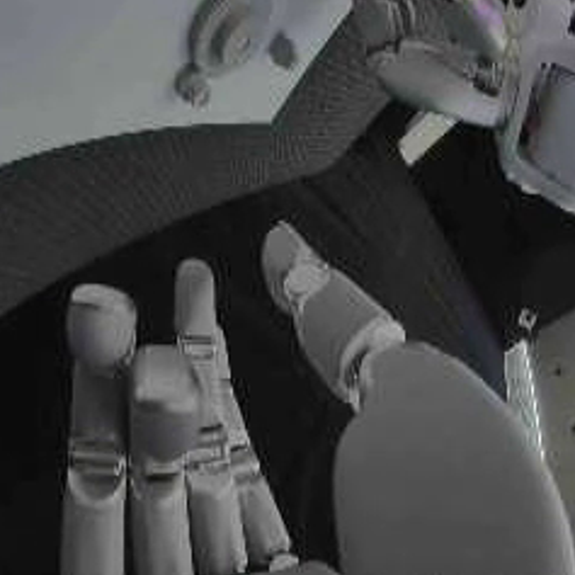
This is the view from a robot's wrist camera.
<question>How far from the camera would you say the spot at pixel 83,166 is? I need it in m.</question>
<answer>0.20</answer>
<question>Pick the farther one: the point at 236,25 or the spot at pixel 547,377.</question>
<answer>spot at pixel 547,377</answer>
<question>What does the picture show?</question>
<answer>A wrist-camera view shows a grey robotic hand with jointed fingers over a dark surface, with part of another robotic device at the upper right and a pale surface holding a few grey objects at the upper left.</answer>
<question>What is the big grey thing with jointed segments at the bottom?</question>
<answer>It is a robotic hand.</answer>
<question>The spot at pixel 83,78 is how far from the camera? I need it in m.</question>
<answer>0.15</answer>
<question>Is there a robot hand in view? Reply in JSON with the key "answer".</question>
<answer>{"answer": "yes"}</answer>
